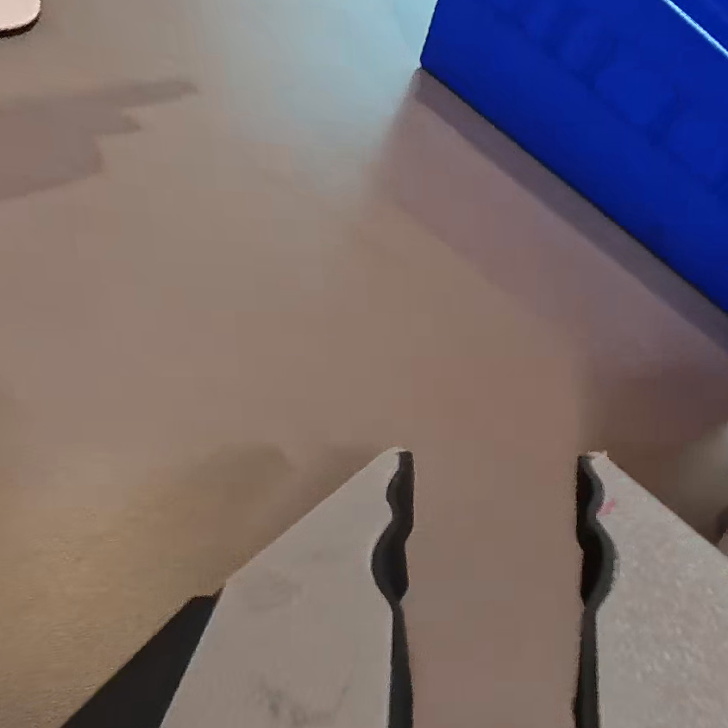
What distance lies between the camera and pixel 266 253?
0.951ft

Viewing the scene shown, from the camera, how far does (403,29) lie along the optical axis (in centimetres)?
46.9

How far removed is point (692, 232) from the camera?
15.57 inches

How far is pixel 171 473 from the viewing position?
0.693 ft

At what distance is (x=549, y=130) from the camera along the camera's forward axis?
41.8cm

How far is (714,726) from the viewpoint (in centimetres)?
6.3

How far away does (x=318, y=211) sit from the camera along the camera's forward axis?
320 millimetres

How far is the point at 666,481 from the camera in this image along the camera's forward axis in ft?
0.945
